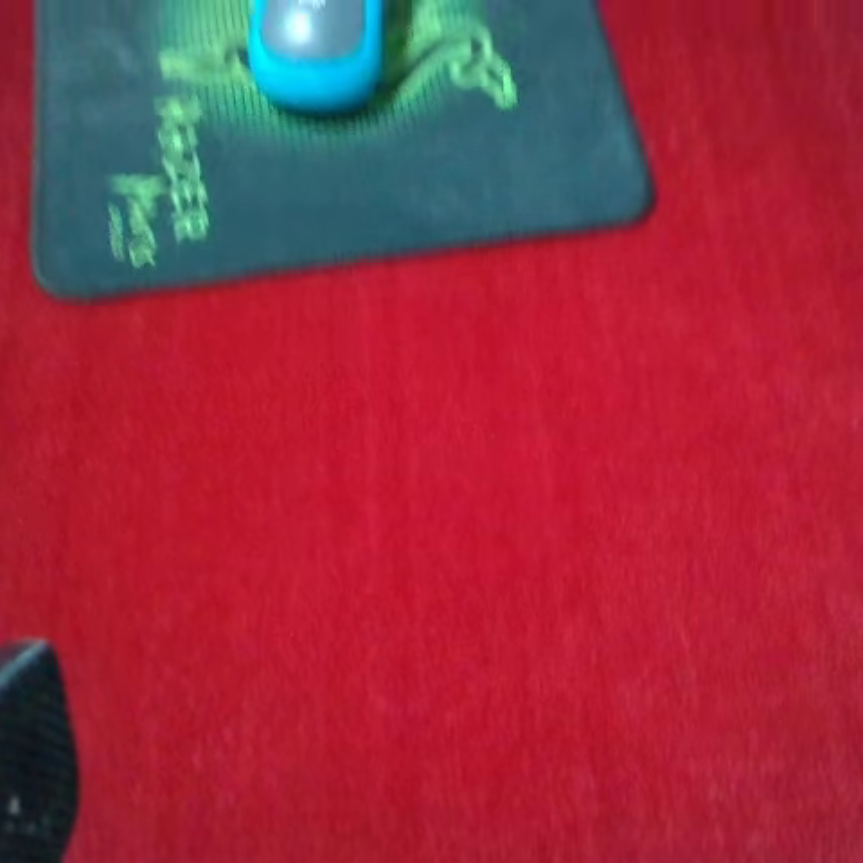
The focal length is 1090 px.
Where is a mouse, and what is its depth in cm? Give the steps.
Pixel: (313, 49)
Opposite edges: (249, 56), (382, 56)
Size in the image = 382 - 249 = 133 px
Actual size: about 5.4 cm
Distance = focal length * actual size / size in the image = 1090 * 5.4 / 133 = 44.3 cm
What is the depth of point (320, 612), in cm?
36.2
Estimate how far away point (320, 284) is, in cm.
42.4
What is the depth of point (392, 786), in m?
0.336
